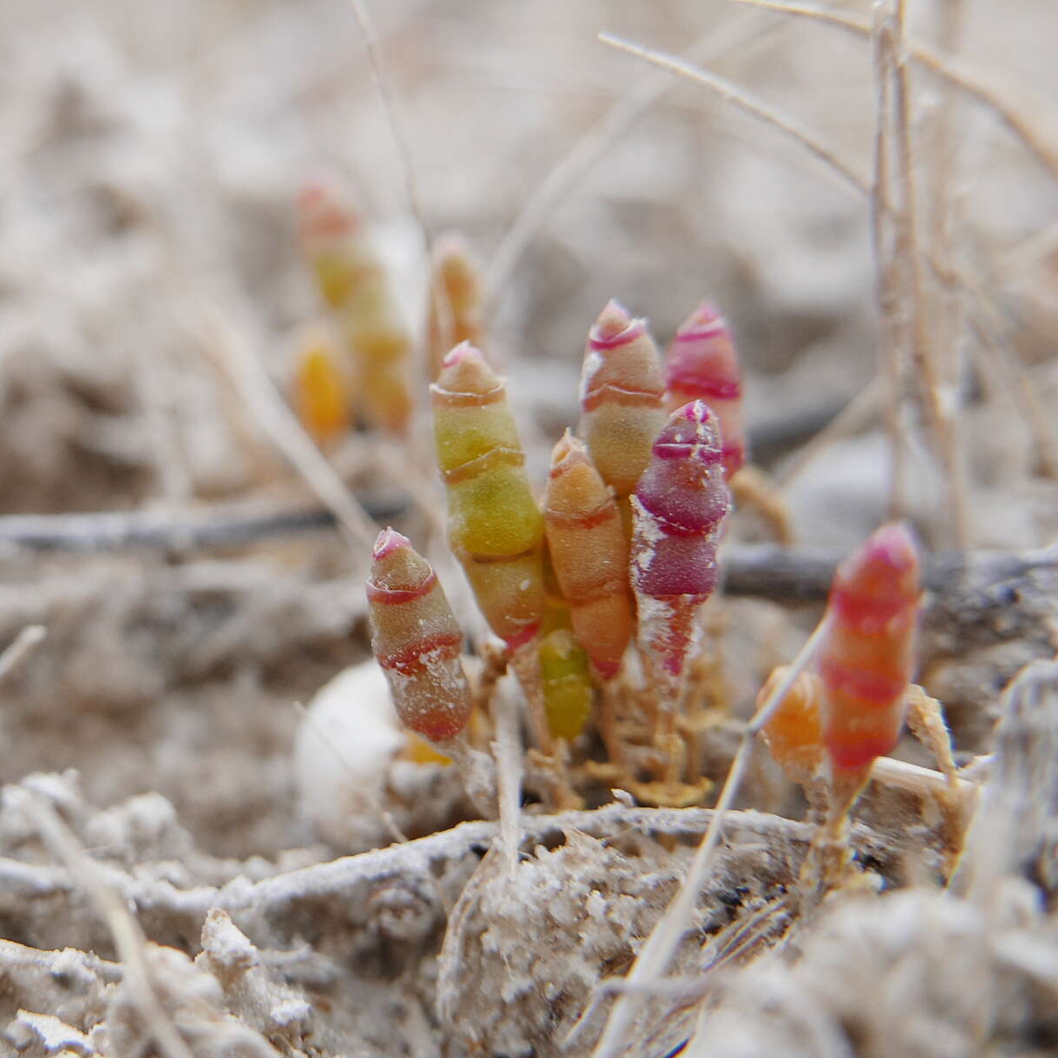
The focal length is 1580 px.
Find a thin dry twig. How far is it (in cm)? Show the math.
Position in the image: (886, 282)
Opposite edges: (874, 6), (896, 518)
Apparent size = sqrt((896 - 874)**2 + (518 - 6)**2) = 512 px
Real size ~ 2.7 cm
Distance = focal length * real size / apparent size = 1580 * 2.7 / 512 = 8.3 cm
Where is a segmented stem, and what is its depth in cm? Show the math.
Position in the image: (678, 549)
Opposite edges: (660, 735), (693, 402)
Apparent size = sqrt((693 - 660)**2 + (735 - 402)**2) = 335 px
Real size ~ 1.4 cm
Distance = focal length * real size / apparent size = 1580 * 1.4 / 335 = 6.6 cm
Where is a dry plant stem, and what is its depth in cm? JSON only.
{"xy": [920, 280], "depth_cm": 8.0}
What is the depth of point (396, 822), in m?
0.08
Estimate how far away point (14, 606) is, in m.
0.10
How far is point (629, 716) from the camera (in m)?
0.08
